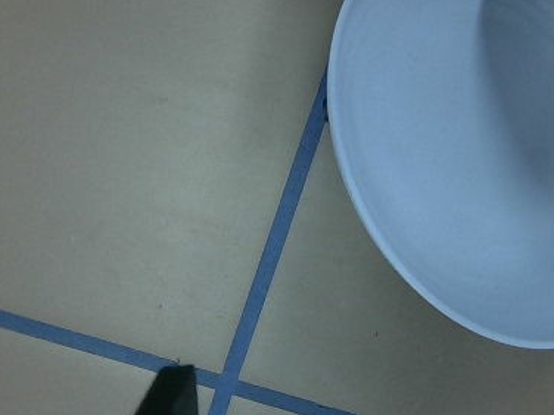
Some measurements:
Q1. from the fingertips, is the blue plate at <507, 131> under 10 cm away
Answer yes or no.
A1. No.

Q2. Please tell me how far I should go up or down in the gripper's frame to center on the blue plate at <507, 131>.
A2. Up: 3.6 cm.

